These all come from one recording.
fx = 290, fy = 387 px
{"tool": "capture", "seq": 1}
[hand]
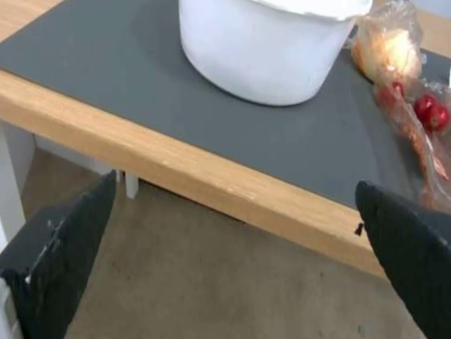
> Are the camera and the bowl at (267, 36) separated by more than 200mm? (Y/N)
Y
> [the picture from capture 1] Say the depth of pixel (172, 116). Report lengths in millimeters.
286mm or so.
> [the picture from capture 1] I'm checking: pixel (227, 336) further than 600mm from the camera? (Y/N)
Y
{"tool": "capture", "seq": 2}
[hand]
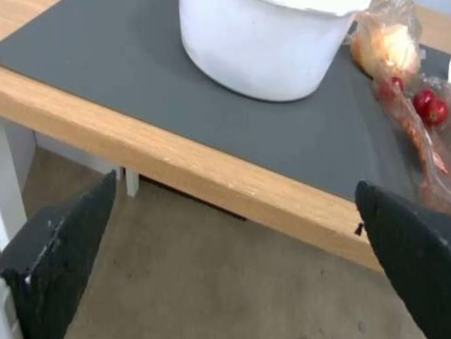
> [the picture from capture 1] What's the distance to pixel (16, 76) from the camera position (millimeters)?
269mm or so.
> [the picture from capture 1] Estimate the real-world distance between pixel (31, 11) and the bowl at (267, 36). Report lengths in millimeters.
roughly 278mm
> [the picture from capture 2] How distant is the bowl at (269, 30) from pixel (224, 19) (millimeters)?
Somewhere around 42mm.
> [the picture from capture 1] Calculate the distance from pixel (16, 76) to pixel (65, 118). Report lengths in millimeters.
68mm
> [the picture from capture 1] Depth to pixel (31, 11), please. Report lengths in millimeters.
That's 336mm.
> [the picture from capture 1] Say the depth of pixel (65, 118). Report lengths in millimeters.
I'd estimate 254mm.
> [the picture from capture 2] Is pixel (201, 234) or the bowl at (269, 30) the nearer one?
The bowl at (269, 30) is nearer the lens.
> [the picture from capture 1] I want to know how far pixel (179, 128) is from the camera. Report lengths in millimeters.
Its depth is about 278mm.
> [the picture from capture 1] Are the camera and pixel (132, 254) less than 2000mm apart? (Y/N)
Y
